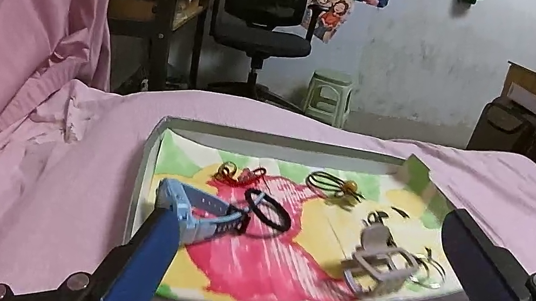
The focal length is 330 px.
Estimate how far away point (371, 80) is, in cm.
228.9
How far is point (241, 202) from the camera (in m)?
0.309
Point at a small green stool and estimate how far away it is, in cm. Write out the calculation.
Position in the image: (330, 109)
Edges: (307, 89), (349, 103)
Apparent span = sqrt((349 - 307)^2 + (103 - 89)^2) = 44 px
Real span ≈ 26.4 cm
Depth = focal length * real span / apparent span = 330 * 26.4 / 44 = 198.0 cm
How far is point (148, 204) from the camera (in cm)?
25.6
